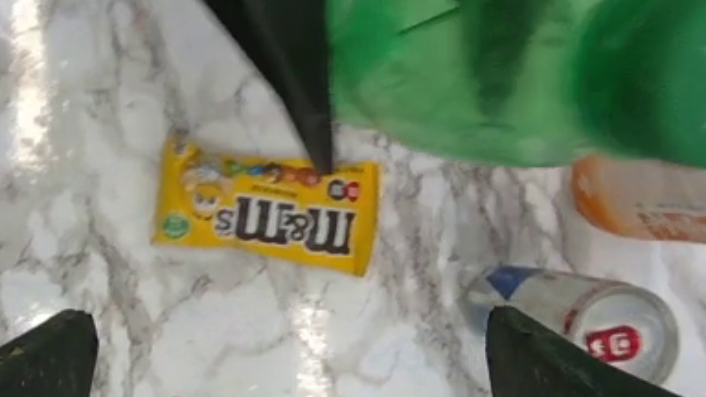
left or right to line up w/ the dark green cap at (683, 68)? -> right
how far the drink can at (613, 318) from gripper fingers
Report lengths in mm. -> 212mm
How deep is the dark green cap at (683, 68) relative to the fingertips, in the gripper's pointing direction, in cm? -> 0.7cm
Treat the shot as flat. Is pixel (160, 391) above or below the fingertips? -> below
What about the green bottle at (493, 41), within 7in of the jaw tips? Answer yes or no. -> yes
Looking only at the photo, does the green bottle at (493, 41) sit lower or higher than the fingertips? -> higher
